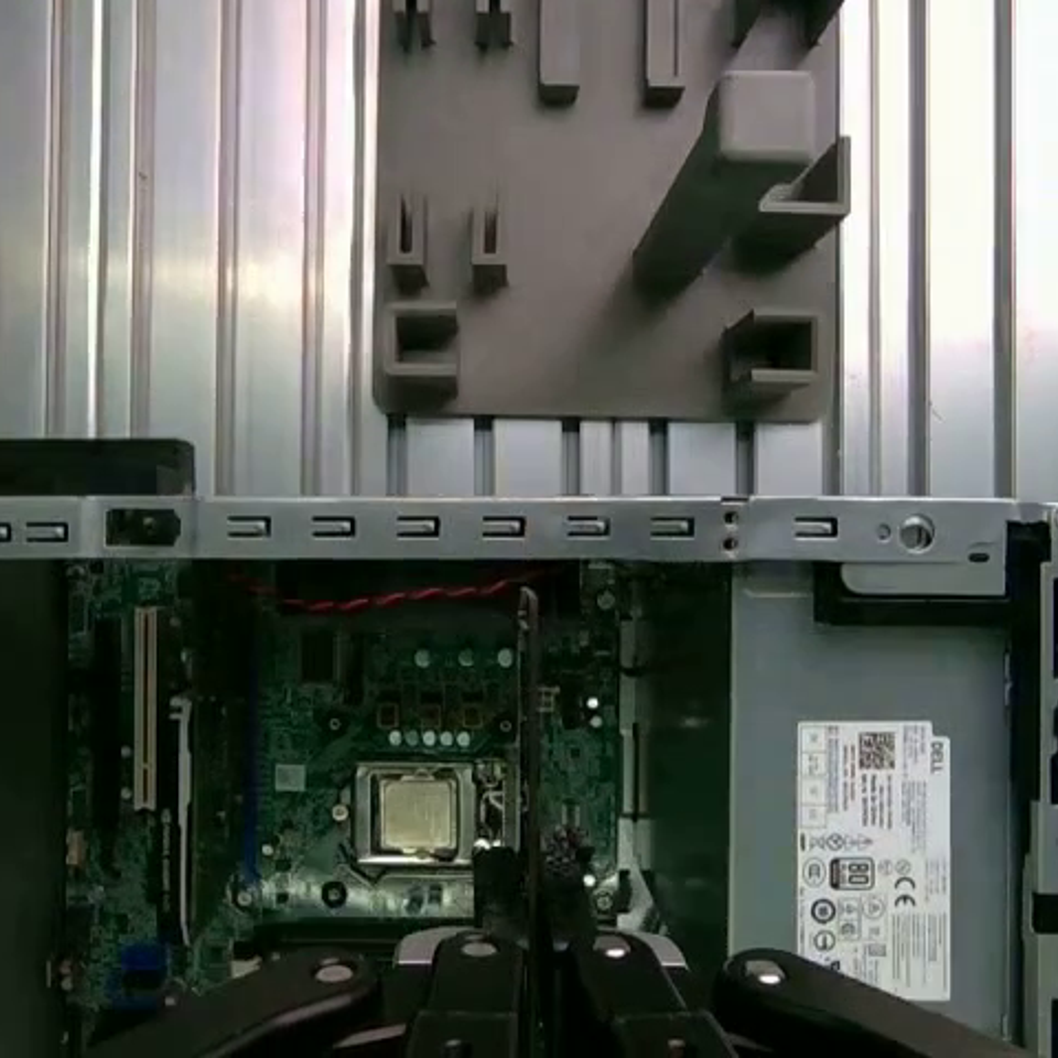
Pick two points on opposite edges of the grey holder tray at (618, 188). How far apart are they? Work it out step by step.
True size ≈ 19.4 cm
Opposite edges: (379, 206), (846, 211)
Size in pixels = sqrt((846 - 379)^2 + (211 - 206)^2) = 467 px
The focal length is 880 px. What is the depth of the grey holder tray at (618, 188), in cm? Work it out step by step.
Distance = focal length * true size / size in pixels = 880 * 19.4 / 467 = 36.6 cm
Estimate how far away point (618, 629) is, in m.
0.382
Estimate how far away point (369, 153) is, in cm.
39.8
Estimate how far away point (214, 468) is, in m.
0.398
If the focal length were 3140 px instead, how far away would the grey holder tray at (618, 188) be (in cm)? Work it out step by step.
Distance = focal length * true size / size in pixels = 3140 * 19.4 / 467 = 130.4 cm
